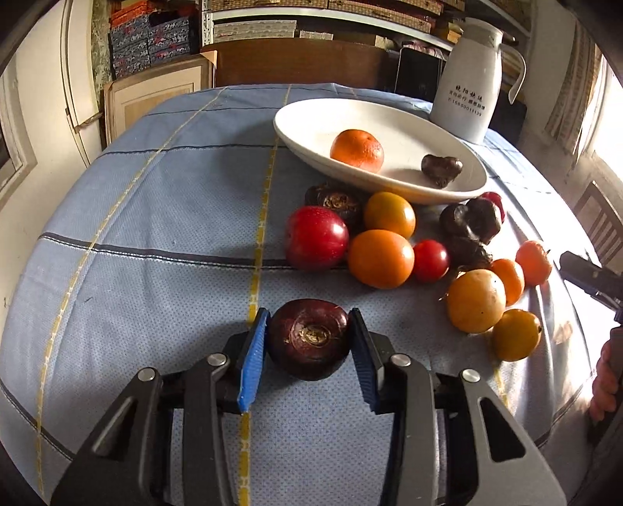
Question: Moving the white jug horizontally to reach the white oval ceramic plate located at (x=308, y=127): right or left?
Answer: left

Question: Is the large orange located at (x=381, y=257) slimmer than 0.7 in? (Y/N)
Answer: N.

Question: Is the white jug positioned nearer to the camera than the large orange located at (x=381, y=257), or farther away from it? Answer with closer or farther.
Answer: farther

